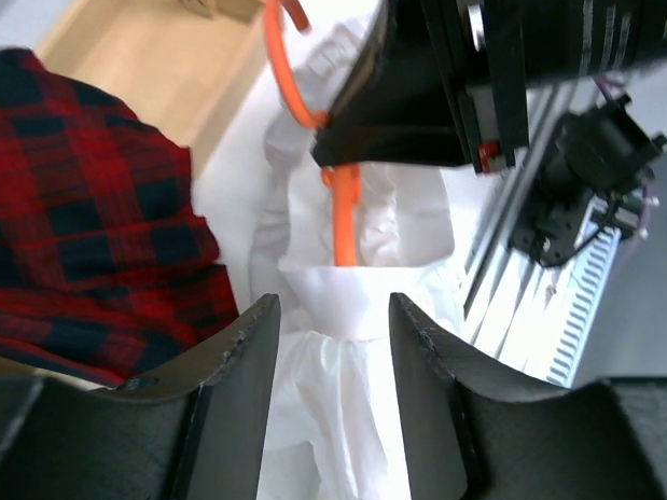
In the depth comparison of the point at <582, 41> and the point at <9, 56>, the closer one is the point at <582, 41>.
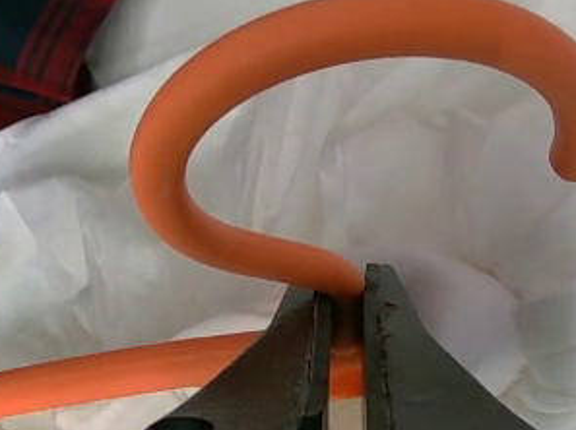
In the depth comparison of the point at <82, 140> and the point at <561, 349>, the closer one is the point at <561, 349>.
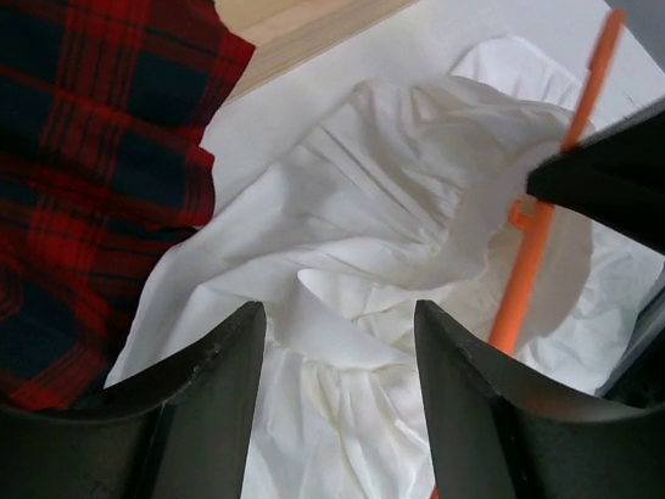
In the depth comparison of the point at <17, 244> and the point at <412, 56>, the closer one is the point at <17, 244>.
